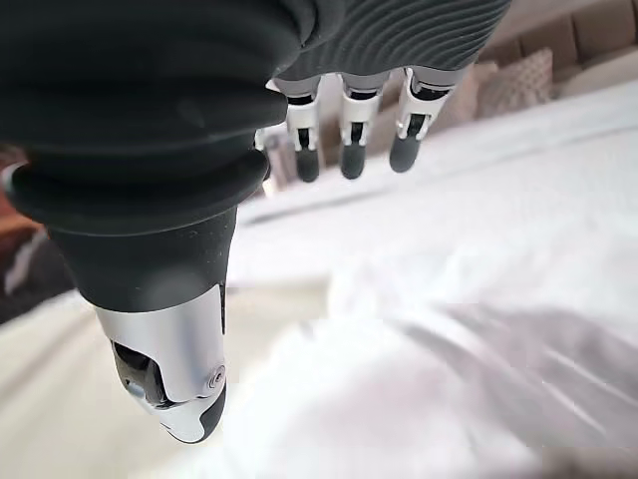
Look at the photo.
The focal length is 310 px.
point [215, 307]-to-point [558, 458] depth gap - 2.5 cm.
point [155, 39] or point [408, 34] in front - Point [155, 39].
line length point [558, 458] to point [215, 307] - 11.9 cm.
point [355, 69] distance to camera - 8.9 cm.
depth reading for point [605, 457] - 9.7 cm.
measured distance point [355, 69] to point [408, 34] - 1.8 cm.
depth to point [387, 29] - 7.1 cm.
